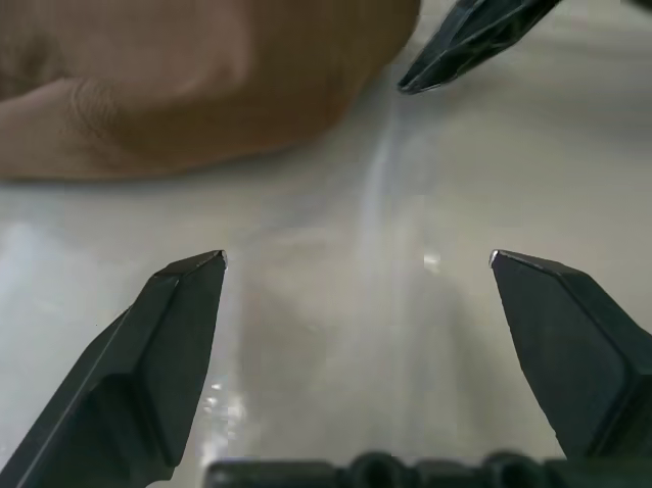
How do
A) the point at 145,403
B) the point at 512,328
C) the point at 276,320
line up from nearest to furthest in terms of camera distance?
1. the point at 145,403
2. the point at 512,328
3. the point at 276,320

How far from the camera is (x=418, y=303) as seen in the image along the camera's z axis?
0.421 feet

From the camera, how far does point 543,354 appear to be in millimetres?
80

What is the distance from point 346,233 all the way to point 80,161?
0.303ft

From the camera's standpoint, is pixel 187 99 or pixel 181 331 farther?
pixel 187 99

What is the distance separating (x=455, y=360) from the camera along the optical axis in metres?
0.116

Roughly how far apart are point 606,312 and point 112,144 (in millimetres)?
135

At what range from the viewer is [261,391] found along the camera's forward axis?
0.114 meters

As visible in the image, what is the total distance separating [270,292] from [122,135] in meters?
0.067

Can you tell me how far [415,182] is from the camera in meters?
0.153

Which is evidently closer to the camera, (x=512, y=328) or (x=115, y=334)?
(x=115, y=334)

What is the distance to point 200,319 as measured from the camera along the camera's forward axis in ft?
0.268

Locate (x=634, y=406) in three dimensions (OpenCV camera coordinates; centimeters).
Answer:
(4.6, 2.4, 5.9)

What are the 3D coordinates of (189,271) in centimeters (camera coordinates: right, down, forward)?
(-2.7, 0.5, 7.9)

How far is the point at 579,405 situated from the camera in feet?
0.225

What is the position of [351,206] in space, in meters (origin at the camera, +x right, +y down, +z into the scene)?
(0.009, -0.014, 0.151)

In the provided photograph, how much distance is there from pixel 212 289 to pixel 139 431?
3.5cm

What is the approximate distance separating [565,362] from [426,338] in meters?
0.052

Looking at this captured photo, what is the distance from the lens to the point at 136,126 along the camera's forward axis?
4.84 inches

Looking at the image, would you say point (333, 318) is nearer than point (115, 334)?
No

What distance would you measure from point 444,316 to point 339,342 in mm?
33

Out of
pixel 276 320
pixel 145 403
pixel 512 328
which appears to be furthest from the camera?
pixel 276 320

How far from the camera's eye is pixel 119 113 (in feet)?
0.395
